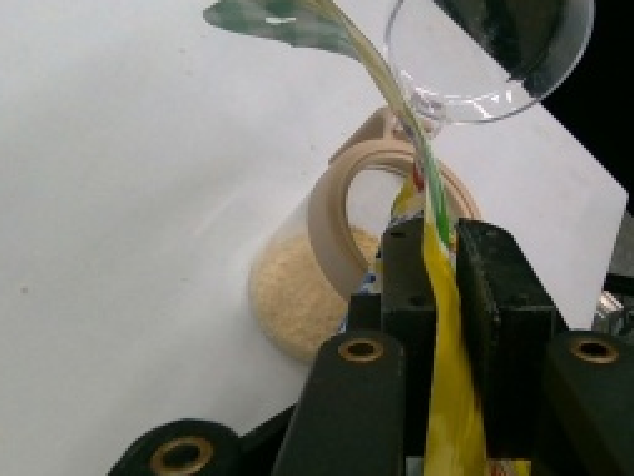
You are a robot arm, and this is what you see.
**Question:** Of the two, pixel (201, 38) and pixel (392, 316), which is closest to the camera? Use a full sentence.
**Answer:** Weighing pixel (201, 38) against pixel (392, 316) for camera distance, the nearer is pixel (392, 316).

**Question:** Which is closest to the camera between pixel (184, 439) and pixel (459, 71)? Use a full sentence.
**Answer:** In this photo, of pixel (184, 439) and pixel (459, 71), the one closer to the camera is pixel (184, 439).

**Question:** So how far away from us is pixel (502, 204) in this picture? Use a full sentence.
**Answer:** From where the picture was taken, pixel (502, 204) is about 0.387 m away.

